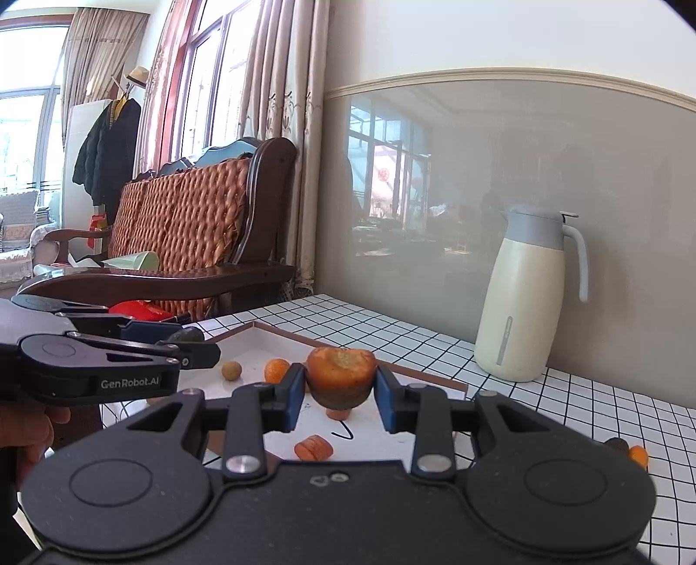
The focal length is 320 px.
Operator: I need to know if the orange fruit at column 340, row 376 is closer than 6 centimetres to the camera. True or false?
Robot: False
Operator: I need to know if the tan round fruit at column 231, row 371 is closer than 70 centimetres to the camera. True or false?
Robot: True
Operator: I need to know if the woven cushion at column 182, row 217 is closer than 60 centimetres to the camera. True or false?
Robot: False
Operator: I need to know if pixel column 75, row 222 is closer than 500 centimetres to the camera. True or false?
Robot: True
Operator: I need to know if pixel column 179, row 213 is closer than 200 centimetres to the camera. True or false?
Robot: True
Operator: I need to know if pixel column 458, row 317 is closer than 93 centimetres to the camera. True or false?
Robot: True
